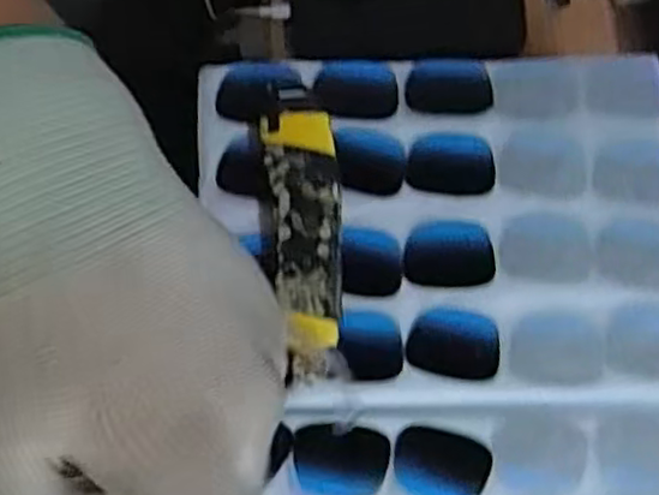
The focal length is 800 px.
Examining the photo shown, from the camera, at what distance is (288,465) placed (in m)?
0.409

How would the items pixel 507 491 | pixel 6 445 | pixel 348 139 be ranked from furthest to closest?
pixel 348 139 > pixel 507 491 > pixel 6 445

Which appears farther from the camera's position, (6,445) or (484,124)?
(484,124)

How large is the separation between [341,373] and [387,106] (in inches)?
5.91

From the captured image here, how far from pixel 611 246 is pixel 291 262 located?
17.6 centimetres

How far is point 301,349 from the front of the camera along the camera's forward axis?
0.410 m

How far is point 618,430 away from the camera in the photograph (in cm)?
40.9

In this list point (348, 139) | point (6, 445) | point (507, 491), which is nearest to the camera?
point (6, 445)

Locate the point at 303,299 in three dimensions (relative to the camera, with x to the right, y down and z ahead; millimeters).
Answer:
(-13, 27, 412)

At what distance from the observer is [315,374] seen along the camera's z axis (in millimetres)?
414

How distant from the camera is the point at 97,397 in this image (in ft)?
0.620

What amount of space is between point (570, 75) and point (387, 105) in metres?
0.107

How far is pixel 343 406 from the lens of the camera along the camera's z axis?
41.6 cm

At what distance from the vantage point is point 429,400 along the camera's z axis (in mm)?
415

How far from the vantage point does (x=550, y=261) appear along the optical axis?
43.2 centimetres

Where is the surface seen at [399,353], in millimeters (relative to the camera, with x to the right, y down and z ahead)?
(37, 56, 422)

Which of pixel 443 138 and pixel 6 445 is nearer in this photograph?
pixel 6 445

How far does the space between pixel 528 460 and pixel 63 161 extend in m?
0.289

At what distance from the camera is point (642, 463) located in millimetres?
404

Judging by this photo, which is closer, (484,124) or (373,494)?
(373,494)

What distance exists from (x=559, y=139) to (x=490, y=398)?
0.149 metres

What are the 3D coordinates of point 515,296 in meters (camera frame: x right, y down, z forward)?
(0.100, 0.026, 0.427)

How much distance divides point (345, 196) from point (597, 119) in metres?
0.150
